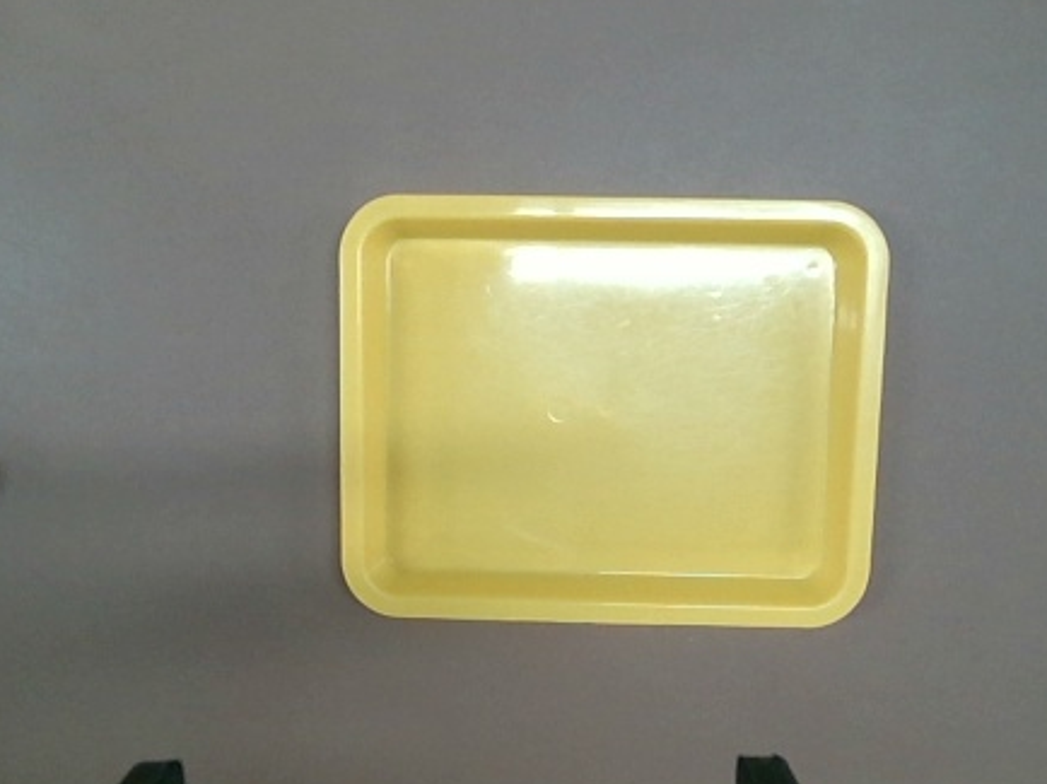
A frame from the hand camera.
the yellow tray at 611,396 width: 13.0 in.
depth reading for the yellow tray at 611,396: 23.6 in.
